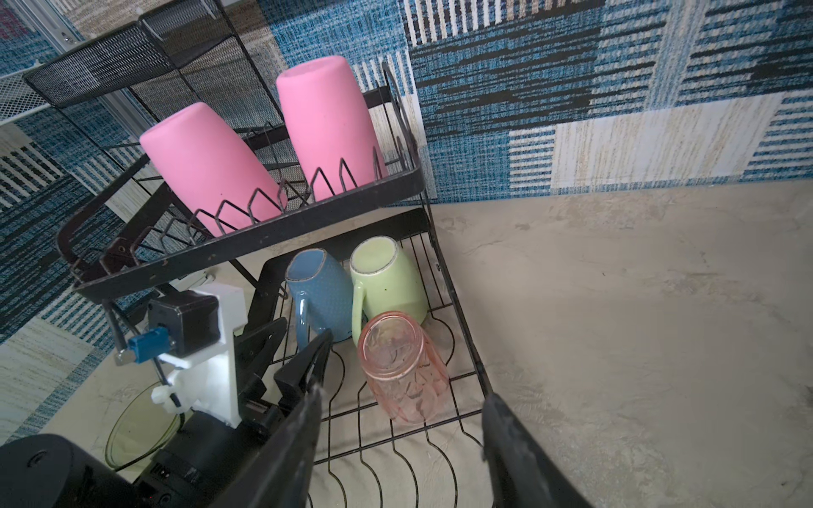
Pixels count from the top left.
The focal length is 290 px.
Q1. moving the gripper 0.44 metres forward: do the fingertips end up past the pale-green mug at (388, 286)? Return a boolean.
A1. True

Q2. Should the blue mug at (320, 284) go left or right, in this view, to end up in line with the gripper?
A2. Right.

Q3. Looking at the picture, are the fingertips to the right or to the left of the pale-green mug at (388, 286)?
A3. Right.

